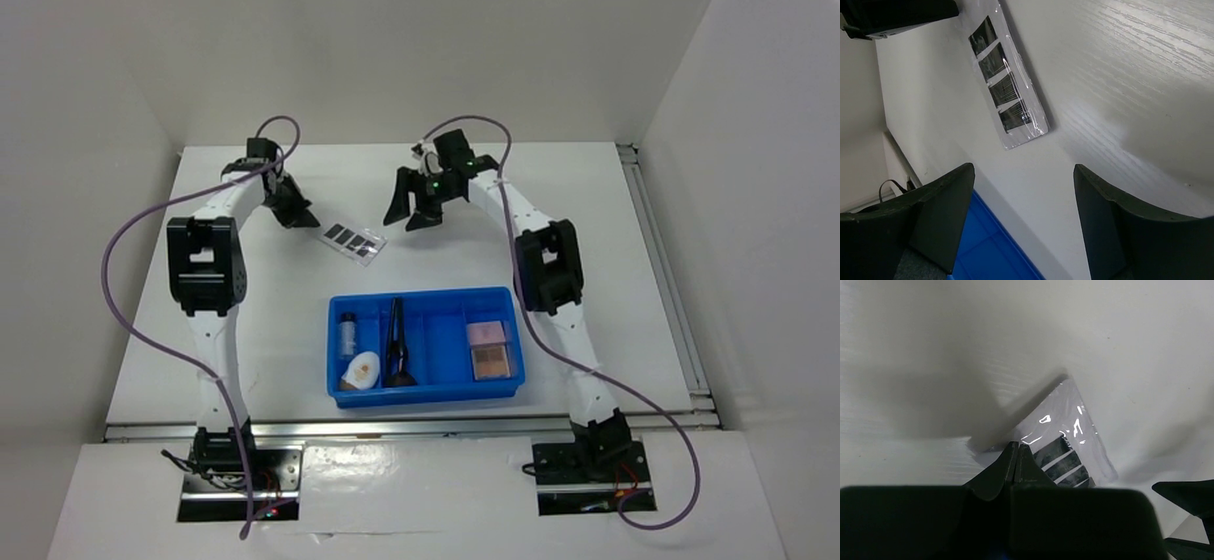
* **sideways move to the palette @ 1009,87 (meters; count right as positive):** -0.016
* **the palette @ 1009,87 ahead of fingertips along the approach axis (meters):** 0.099
